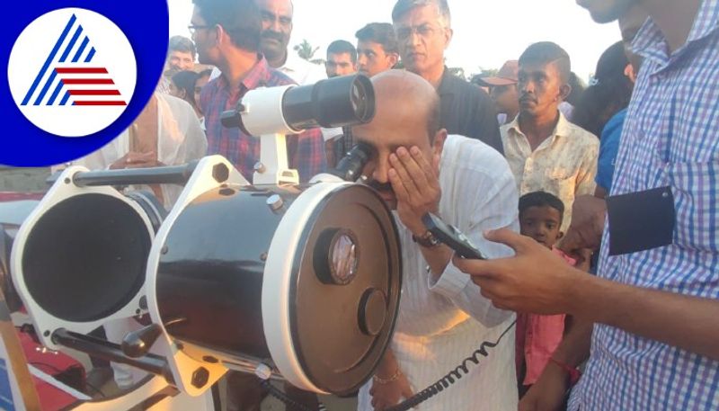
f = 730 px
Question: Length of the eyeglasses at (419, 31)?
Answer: Maybe 0.16 meters.

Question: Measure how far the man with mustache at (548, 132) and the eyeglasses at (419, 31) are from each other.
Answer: Around 0.55 meters.

